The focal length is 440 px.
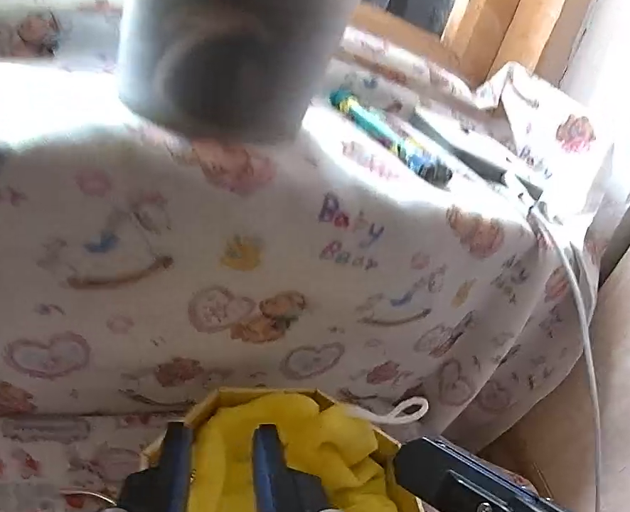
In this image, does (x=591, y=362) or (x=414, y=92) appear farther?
(x=414, y=92)

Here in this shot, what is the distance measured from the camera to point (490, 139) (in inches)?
11.16

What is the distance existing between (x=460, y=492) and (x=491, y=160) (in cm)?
18.3

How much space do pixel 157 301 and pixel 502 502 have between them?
0.458ft

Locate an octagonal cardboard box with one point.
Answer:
[412, 510]

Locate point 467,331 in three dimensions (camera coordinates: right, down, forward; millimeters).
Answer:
(100, 45, 269)

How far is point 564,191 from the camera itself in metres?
0.279

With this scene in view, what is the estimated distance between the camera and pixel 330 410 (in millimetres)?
174

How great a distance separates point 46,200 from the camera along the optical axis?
0.111 metres

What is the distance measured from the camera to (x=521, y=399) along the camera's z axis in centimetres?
32.9

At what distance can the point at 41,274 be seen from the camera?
125 mm

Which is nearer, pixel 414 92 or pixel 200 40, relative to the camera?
pixel 200 40

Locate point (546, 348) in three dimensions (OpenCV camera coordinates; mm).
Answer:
(192, 65, 315)

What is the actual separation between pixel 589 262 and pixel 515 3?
0.219m

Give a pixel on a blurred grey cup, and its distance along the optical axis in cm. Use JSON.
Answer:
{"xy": [227, 41], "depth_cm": 12.4}

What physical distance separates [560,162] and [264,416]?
27.0cm

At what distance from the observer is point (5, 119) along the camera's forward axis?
103 mm

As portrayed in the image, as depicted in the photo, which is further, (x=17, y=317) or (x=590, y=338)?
(x=590, y=338)

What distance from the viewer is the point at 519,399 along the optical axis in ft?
1.086
